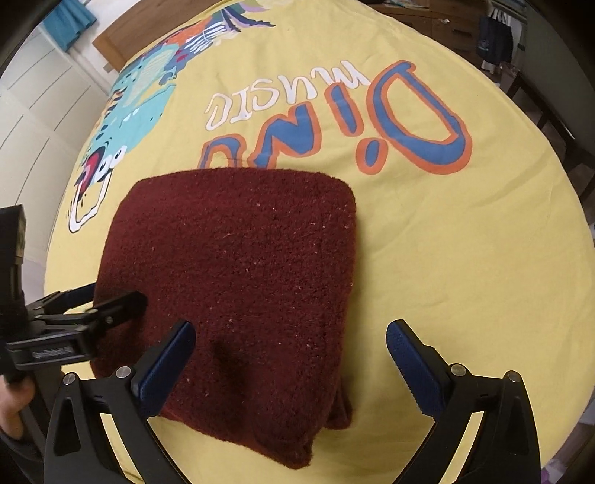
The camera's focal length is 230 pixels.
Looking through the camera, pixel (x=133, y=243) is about 18.3 centimeters away.
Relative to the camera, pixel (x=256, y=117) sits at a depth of 28.1 centimeters.
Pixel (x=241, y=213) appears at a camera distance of 17.1 centimeters.
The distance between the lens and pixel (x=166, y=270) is 16.8 centimeters.
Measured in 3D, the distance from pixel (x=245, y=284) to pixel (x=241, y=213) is 5.6 centimeters.
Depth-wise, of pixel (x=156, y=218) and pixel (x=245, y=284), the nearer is pixel (x=245, y=284).
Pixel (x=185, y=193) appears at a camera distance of 19.3 centimeters.
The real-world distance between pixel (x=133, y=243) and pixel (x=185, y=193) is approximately 7.1 centimeters.
